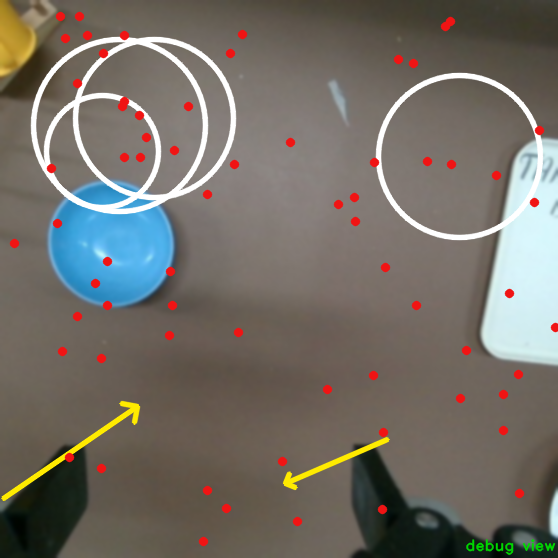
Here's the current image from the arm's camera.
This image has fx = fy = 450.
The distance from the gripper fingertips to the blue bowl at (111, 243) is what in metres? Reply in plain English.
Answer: The blue bowl at (111, 243) lies roughly 0.406 metres from the fingertips.
